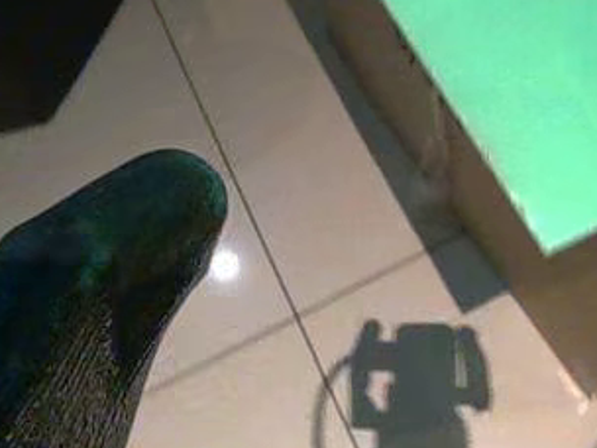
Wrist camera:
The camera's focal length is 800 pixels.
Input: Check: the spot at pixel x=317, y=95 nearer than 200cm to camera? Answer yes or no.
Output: yes
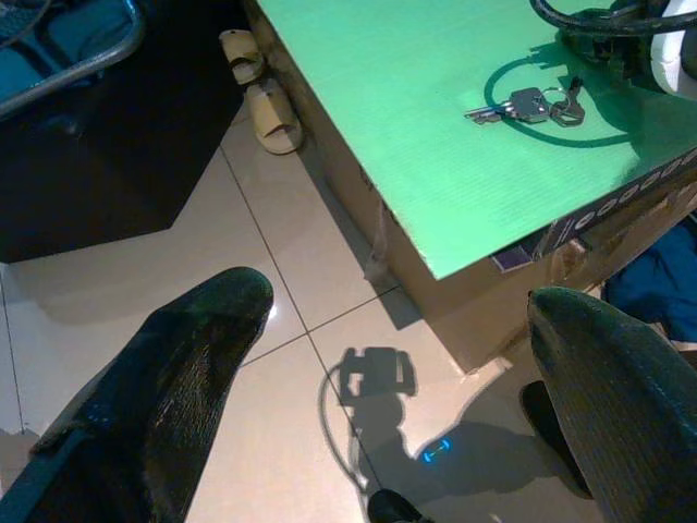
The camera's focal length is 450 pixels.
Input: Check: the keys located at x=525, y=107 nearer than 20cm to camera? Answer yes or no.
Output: no
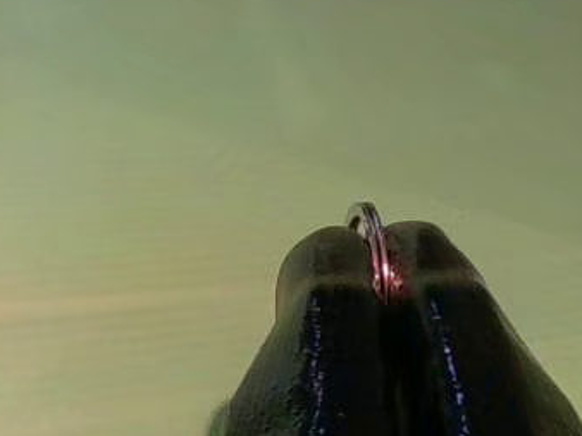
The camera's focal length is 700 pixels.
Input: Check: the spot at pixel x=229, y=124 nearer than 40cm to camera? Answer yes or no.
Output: yes
